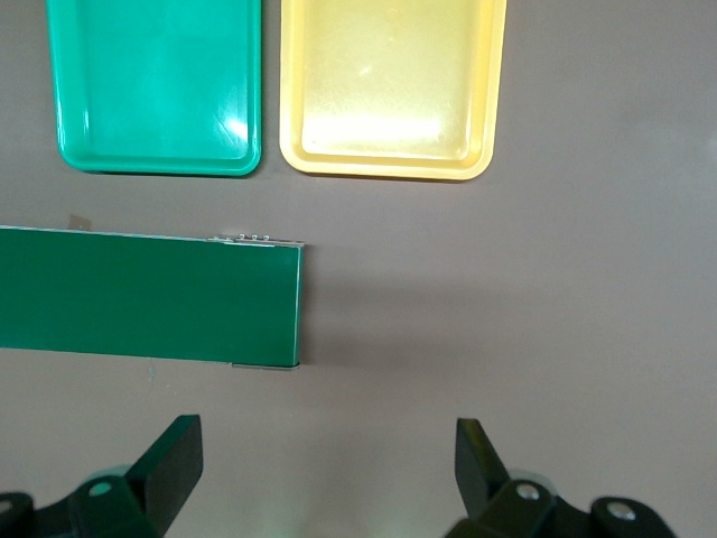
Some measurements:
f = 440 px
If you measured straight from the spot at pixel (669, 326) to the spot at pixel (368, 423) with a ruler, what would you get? approximately 44.5 cm
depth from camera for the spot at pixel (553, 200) approximately 57.2 cm
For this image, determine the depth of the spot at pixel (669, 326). approximately 60.1 cm
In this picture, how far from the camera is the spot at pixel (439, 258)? approximately 58.4 cm
